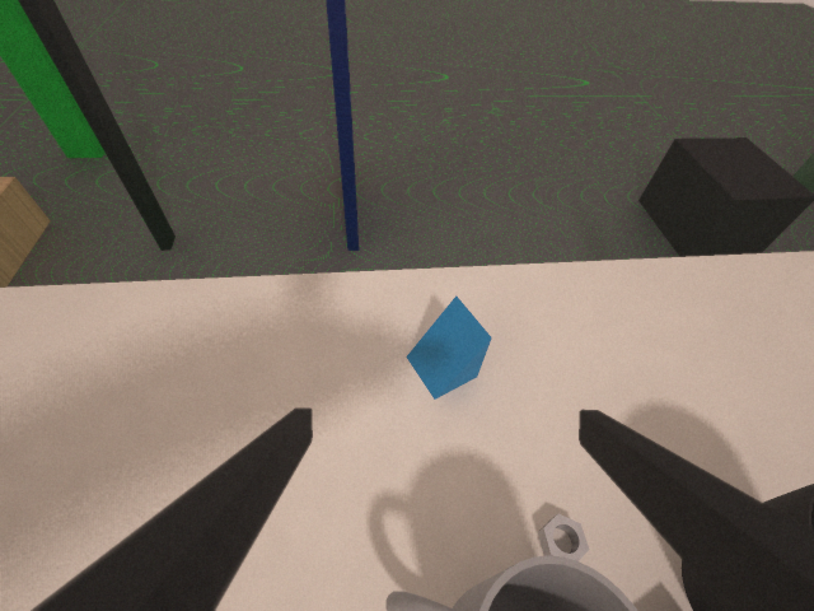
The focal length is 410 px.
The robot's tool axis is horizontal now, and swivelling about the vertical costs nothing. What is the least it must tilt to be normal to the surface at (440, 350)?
about 36 deg
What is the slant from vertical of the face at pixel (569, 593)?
about 0 deg
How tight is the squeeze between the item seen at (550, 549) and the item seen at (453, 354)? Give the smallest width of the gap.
about 11.4 cm
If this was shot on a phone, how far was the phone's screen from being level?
about 39 deg
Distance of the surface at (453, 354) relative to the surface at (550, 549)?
about 14.4 cm
